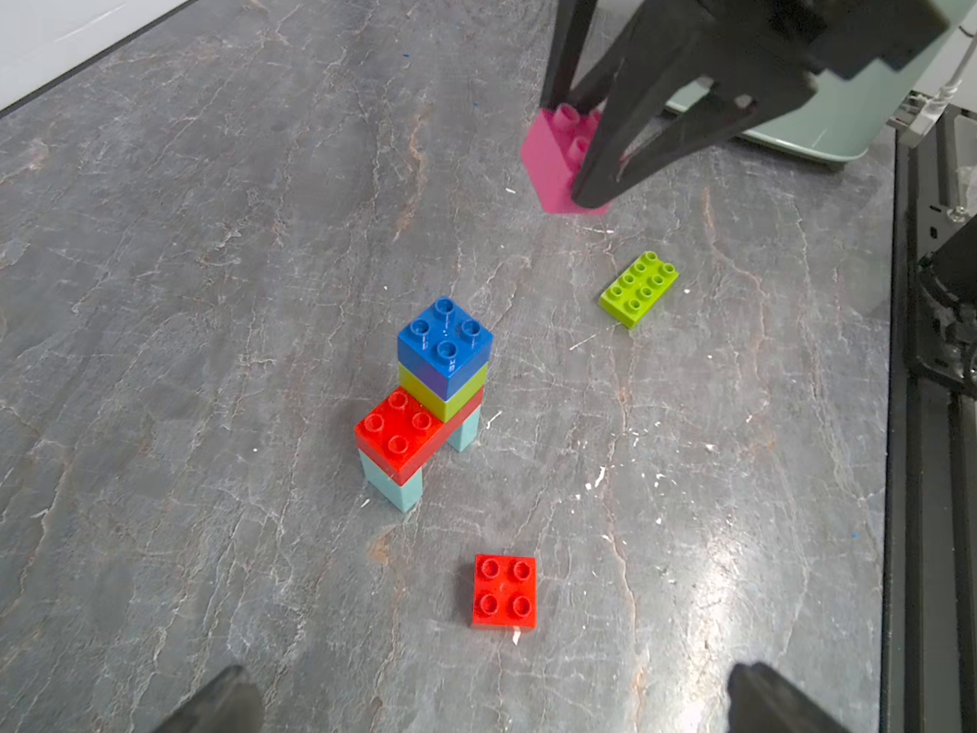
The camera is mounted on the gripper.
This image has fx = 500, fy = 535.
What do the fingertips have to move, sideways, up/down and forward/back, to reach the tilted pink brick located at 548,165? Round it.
2 centimetres to the right, 8 centimetres up, 15 centimetres forward

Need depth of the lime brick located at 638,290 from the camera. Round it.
37 centimetres

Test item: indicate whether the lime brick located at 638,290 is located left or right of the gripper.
right

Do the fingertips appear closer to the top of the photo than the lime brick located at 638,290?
no

